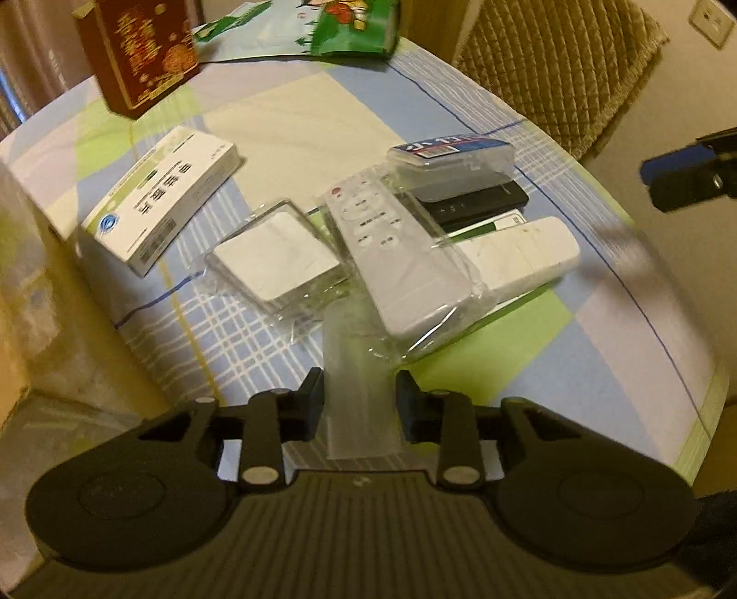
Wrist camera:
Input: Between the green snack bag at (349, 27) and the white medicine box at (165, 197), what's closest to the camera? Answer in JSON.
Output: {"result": "white medicine box"}
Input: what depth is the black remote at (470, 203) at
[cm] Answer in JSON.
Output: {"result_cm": 22.5}
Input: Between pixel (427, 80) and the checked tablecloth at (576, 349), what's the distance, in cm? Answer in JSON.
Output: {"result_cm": 31.4}
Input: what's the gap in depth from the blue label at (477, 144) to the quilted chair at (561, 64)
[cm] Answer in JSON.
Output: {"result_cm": 29.8}
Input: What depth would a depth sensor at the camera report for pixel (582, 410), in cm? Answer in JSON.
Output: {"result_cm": 18.6}
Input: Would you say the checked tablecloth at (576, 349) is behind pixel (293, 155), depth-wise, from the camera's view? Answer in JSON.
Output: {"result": false}
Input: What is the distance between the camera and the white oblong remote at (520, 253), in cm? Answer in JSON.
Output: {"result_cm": 18.0}
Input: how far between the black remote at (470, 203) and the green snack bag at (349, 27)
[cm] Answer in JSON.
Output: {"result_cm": 25.5}
